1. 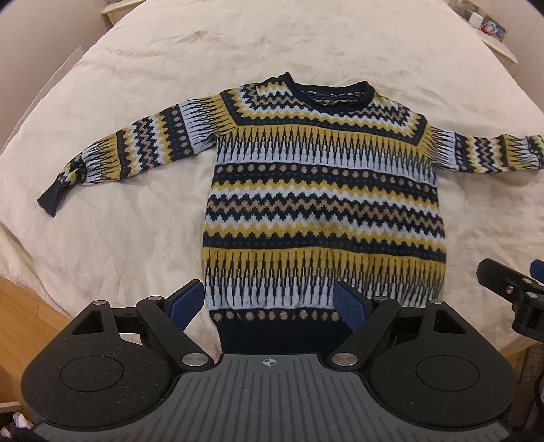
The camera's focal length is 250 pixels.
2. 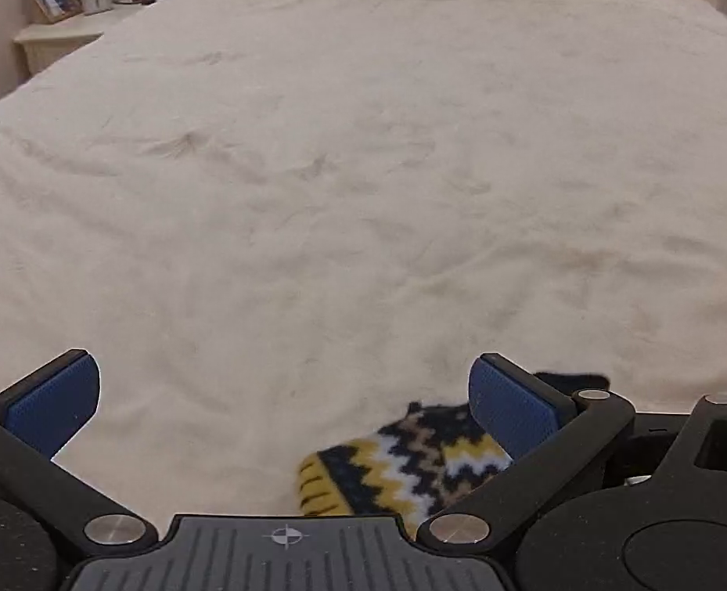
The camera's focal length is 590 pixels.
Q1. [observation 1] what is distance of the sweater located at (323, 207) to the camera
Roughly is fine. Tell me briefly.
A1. Somewhere near 358 millimetres.

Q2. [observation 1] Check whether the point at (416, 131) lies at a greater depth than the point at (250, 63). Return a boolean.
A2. false

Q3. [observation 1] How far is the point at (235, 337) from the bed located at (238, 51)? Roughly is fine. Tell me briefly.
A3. Close to 622 millimetres.

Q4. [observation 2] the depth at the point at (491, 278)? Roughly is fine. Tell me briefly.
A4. Somewhere near 538 millimetres.

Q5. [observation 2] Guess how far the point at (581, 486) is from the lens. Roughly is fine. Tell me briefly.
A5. Close to 79 millimetres.

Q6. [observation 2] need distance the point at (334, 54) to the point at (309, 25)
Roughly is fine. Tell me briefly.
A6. Around 165 millimetres, point to point.

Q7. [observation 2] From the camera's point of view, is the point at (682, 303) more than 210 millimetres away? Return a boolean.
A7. true

